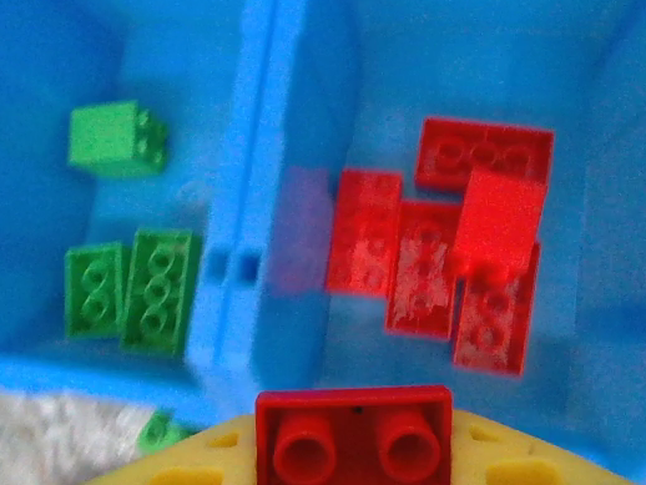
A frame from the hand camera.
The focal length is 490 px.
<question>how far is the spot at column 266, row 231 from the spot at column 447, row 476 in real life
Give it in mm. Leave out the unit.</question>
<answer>103</answer>
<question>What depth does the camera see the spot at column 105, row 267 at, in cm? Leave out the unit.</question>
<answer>26.8</answer>
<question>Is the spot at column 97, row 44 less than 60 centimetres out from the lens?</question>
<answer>Yes.</answer>
